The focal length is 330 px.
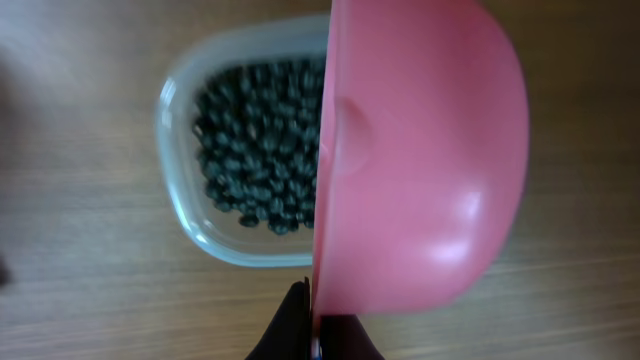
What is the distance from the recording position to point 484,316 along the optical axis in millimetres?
345

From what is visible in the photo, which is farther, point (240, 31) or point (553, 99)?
point (553, 99)

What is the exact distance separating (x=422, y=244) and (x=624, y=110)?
28.4 cm

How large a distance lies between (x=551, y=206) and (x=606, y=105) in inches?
3.53

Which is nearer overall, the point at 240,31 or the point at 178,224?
the point at 240,31

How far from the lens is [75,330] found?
277 millimetres

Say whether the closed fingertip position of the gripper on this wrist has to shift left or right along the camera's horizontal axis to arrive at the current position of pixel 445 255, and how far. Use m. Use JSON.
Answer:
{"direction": "right", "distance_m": 0.028}

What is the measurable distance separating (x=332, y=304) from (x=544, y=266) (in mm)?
334

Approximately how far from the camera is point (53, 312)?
0.27 metres

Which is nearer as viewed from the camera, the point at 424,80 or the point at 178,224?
the point at 424,80

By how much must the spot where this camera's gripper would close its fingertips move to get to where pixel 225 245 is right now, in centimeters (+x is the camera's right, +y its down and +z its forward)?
(-4.8, 0.0, 7.5)

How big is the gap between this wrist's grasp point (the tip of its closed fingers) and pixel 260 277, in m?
0.19

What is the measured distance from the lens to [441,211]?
66mm

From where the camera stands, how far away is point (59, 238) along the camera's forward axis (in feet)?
0.77

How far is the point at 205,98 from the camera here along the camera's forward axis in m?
0.15

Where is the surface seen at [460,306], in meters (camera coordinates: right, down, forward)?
(0.148, 0.131, 0.331)

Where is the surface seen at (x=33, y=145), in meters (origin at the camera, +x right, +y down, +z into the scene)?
(-0.177, -0.021, 0.200)

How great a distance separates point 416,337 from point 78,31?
386 mm

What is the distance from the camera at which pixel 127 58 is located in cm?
18.4

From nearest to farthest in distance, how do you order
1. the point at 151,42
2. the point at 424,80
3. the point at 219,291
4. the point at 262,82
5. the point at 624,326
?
the point at 424,80
the point at 262,82
the point at 151,42
the point at 219,291
the point at 624,326

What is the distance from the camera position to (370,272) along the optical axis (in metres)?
0.07

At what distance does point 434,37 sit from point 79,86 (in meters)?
0.21

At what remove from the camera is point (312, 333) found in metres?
0.07

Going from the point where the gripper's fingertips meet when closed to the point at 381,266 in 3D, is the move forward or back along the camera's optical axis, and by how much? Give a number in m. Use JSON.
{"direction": "back", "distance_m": 0.025}

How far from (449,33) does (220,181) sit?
0.426ft

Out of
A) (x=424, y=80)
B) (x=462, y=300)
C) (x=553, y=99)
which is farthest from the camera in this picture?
(x=462, y=300)

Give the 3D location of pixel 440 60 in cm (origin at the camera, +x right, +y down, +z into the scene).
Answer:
(2.5, -2.4, 6.5)
